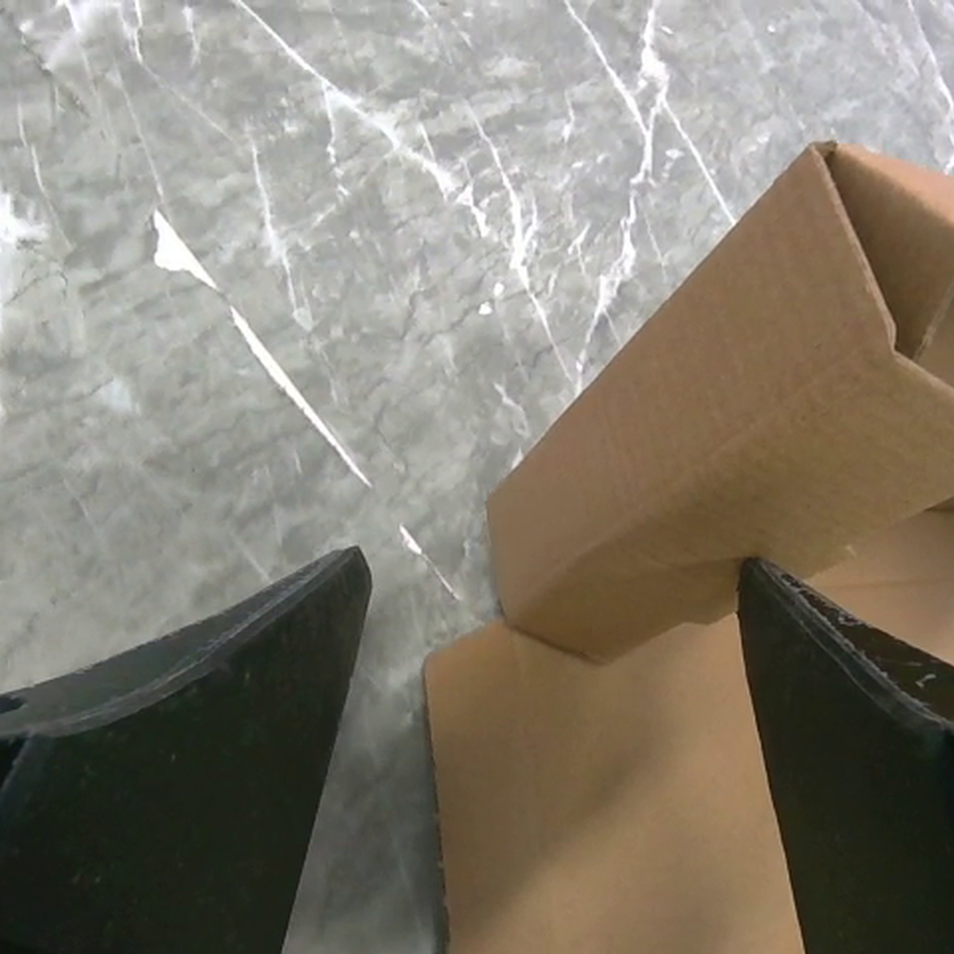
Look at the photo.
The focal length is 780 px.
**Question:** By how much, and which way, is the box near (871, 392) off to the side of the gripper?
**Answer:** Just about 1.8 inches right.

